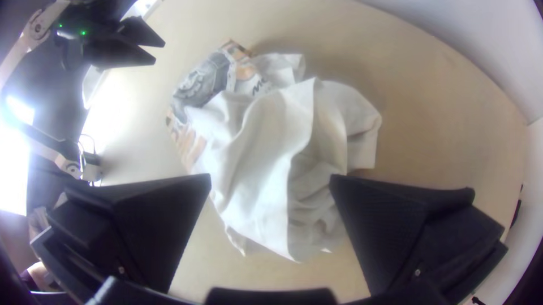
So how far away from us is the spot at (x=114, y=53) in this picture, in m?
0.176
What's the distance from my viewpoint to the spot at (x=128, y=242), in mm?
39
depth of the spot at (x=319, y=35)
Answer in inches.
12.2
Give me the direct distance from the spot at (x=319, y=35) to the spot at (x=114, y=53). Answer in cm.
32.6
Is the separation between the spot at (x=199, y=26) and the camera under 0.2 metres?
no
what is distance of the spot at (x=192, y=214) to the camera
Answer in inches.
3.2
